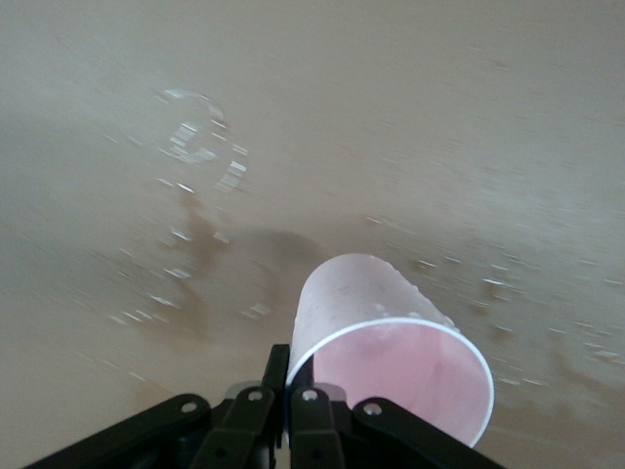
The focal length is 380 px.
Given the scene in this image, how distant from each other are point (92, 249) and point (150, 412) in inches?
7.18

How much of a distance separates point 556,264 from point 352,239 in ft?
0.510

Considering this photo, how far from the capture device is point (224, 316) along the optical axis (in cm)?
26.6

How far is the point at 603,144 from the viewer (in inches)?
10.52

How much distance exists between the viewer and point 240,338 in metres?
0.270

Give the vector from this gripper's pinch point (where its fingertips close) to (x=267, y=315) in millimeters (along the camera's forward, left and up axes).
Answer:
(104, 24, 8)

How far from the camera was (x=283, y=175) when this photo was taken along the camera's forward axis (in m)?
0.254

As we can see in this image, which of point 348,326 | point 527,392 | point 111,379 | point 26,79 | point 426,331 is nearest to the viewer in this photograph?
point 348,326

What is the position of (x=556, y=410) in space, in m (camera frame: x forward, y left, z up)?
(0.300, -0.193, -0.138)

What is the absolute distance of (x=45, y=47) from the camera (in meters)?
0.230

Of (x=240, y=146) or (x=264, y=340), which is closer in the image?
(x=240, y=146)

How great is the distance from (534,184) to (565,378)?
6.20 inches

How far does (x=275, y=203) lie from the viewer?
25.6 cm

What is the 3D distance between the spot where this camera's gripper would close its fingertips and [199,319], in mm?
123

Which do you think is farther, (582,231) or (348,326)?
(582,231)

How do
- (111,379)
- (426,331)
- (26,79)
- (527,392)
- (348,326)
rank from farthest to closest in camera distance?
(527,392), (111,379), (26,79), (426,331), (348,326)

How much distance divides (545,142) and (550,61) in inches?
2.11

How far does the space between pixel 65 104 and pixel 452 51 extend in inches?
9.89

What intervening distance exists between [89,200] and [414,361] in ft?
0.730

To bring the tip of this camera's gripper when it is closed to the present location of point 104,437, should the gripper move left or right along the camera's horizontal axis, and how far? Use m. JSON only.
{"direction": "left", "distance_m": 0.044}

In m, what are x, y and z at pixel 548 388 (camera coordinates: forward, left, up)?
(0.296, -0.184, -0.118)

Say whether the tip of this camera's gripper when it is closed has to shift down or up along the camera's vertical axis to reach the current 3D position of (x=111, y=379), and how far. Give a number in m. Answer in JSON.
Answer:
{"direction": "down", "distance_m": 0.038}

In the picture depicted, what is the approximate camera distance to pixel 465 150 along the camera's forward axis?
0.261m

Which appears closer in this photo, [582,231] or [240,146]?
[240,146]

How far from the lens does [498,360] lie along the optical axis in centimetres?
28.9

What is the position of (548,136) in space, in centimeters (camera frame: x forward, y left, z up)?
(26.3, -16.3, 7.2)

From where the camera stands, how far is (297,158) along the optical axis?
253 mm
